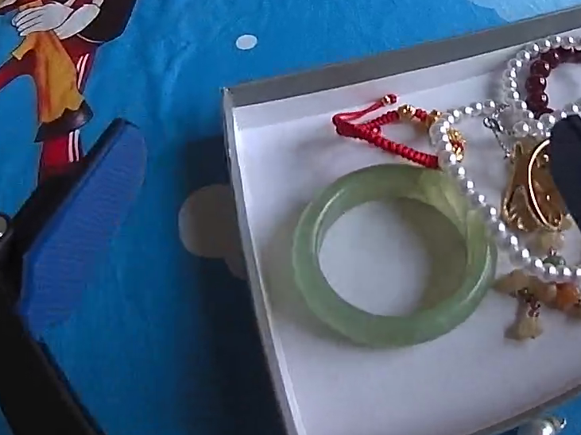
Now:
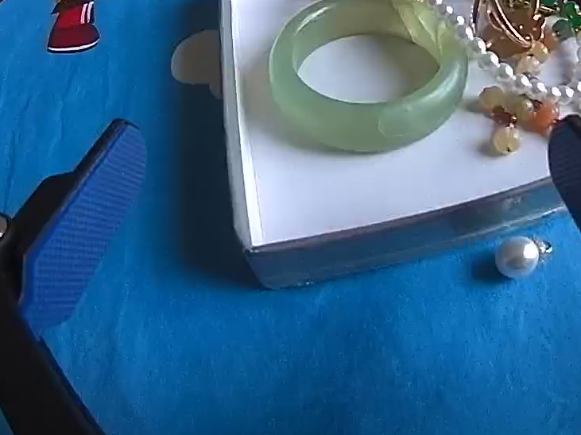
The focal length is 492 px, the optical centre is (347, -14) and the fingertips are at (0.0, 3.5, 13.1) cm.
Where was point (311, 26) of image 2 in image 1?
[331, 210]
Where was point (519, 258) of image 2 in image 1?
out of view
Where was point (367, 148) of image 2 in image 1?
[398, 343]
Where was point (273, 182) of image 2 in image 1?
[313, 392]
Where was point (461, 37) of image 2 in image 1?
[487, 220]
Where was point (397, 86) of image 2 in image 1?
[423, 270]
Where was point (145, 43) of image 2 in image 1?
[145, 198]
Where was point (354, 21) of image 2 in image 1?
[374, 193]
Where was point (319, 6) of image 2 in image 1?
[338, 186]
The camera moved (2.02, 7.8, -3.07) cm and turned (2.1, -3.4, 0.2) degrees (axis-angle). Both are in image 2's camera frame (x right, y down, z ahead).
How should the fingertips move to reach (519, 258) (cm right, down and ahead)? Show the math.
Match in image 1: out of view, so can't triangulate
Depth by eye ≈ 12.4 cm
Right of the camera ≈ 5.1 cm
Down from the camera ≈ 8.1 cm
Offset = (right, down, depth) − fingertips = (5.1, 8.1, 12.4) − (0.0, 3.5, 13.1) = (5.1, 4.6, -0.7) cm
Between the fingers? no
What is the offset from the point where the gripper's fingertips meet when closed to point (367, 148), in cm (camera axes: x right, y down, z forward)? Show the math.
Match in image 1: (398, 343)
Lens distortion: too large to triangulate
Depth by eye ≈ 16.6 cm
Right of the camera ≈ 0.7 cm
Down from the camera ≈ 5.7 cm
Offset = (right, down, depth) − fingertips = (0.7, 5.7, 16.6) − (0.0, 3.5, 13.1) = (0.7, 2.2, 3.5) cm
Between the fingers? no
